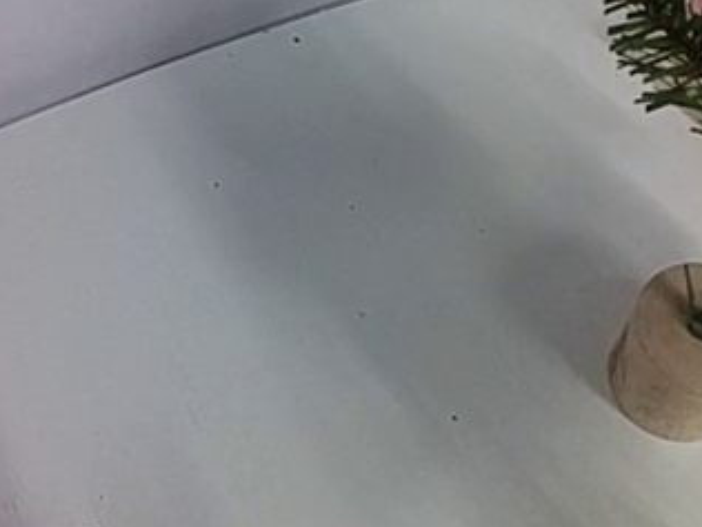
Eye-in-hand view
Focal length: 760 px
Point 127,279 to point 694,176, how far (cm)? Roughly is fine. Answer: 34
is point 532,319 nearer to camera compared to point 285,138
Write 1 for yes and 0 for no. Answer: 1
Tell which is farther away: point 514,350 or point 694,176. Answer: point 694,176
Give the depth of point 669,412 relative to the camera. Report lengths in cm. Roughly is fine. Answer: 32
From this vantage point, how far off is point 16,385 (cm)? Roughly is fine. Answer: 35
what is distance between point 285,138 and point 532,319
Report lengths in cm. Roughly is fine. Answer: 18
